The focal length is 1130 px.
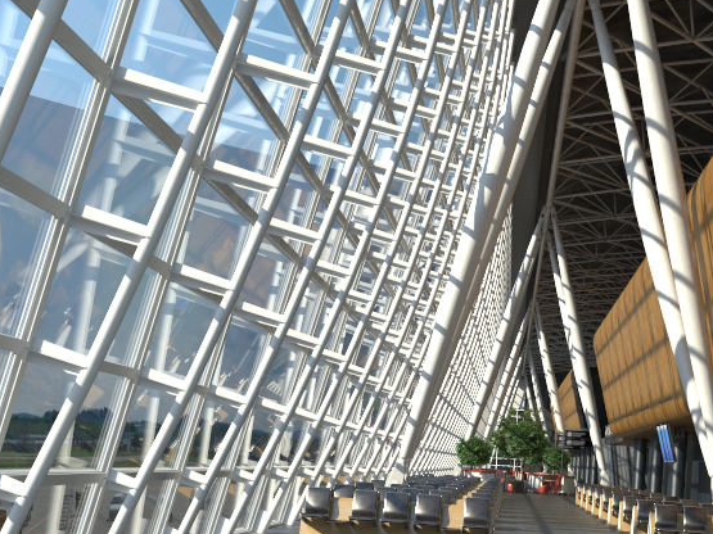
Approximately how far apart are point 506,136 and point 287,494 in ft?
31.1

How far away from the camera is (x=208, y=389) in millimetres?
14265

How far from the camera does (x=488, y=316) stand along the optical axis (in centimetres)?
5443

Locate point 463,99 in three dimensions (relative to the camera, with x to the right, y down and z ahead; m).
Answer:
(2.06, -3.18, 22.78)

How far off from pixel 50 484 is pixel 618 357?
3760cm

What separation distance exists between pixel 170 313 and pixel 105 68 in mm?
3786

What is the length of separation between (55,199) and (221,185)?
12.8 feet

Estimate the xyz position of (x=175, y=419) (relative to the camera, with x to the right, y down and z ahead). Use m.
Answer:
(-1.85, 1.54, 11.45)

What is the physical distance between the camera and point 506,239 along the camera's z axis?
180 feet

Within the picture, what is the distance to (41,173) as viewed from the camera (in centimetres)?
867

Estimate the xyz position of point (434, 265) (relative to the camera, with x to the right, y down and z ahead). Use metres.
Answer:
(2.37, -0.03, 34.73)

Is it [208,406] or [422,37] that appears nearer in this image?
[208,406]

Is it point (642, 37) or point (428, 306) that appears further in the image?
point (428, 306)

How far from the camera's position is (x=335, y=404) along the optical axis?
24.5m

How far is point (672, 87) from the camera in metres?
48.7

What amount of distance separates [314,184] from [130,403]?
20.3ft

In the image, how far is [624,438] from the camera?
53937mm

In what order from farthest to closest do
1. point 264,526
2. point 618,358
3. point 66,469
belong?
point 618,358, point 264,526, point 66,469

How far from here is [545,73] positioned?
101ft

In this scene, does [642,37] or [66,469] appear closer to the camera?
[66,469]

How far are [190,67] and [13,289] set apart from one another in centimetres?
330

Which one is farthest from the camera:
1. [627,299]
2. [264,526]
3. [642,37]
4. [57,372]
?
[627,299]

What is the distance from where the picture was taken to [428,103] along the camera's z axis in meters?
24.9
